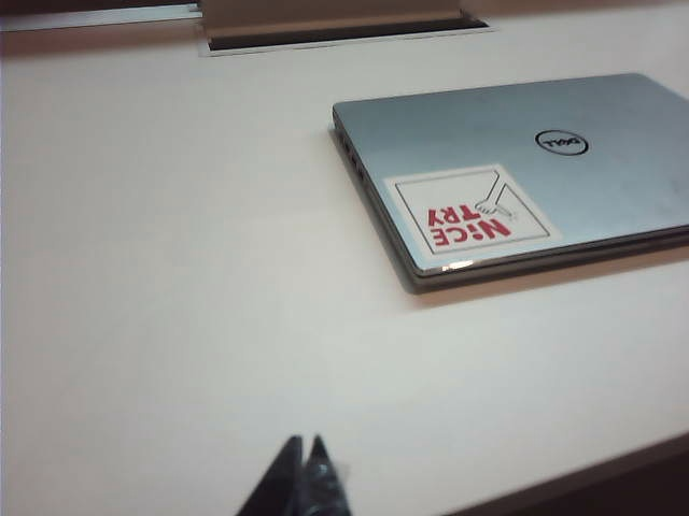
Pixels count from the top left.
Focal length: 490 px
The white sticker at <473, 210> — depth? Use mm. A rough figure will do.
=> 321 mm
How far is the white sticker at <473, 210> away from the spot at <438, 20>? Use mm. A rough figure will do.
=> 483 mm
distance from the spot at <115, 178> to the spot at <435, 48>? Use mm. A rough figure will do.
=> 415 mm
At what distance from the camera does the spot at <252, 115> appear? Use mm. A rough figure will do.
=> 465 mm
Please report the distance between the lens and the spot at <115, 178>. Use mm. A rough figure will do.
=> 380 mm
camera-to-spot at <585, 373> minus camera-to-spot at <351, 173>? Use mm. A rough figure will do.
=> -141 mm
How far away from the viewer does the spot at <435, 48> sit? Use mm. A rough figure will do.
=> 607 mm
